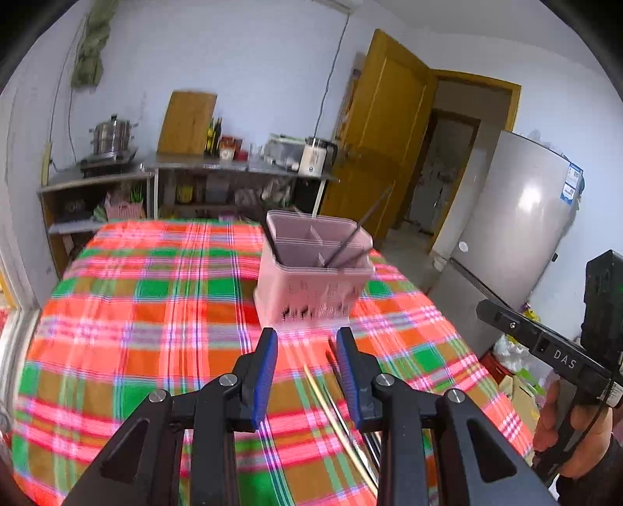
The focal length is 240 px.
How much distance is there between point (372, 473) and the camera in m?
0.186

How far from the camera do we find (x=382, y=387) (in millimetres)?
74

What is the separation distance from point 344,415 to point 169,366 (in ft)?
0.706

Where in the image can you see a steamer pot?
(113, 133)

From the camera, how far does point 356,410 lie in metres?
0.068

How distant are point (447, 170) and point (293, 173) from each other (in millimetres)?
3300

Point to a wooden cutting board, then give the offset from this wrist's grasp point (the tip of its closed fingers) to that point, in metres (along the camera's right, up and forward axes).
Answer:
(189, 123), offset (-0.769, 0.989, 1.047)

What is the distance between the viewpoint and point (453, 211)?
2.603 meters

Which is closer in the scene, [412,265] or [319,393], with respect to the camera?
[319,393]

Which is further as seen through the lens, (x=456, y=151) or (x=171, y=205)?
(x=456, y=151)

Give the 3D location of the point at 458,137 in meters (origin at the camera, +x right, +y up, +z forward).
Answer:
(2.145, 1.942, 2.541)

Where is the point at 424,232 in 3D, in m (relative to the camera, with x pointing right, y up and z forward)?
(1.997, 0.690, 3.760)

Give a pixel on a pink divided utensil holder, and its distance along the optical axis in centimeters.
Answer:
(311, 280), 29.9 centimeters

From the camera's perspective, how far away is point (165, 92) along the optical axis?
0.999m

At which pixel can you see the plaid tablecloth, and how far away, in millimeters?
[148, 311], 285 millimeters

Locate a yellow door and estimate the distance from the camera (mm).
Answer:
(384, 143), 1600 mm

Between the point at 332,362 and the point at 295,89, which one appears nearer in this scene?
the point at 332,362

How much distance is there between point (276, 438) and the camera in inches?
8.10

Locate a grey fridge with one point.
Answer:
[517,217]

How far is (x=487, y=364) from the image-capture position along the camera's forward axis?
0.993m

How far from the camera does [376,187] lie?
6.006ft

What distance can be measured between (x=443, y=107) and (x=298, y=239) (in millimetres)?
3531

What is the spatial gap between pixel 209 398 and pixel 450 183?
14.464ft
